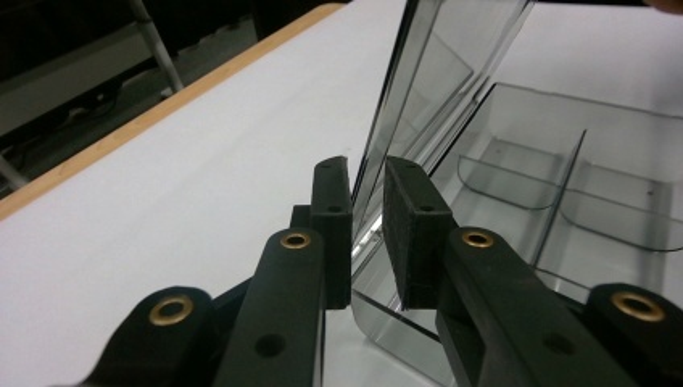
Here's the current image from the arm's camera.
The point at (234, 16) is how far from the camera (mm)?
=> 2393 mm
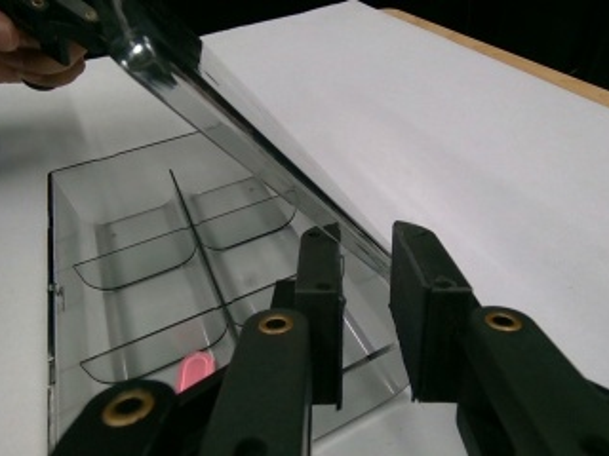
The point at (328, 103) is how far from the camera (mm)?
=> 363 mm
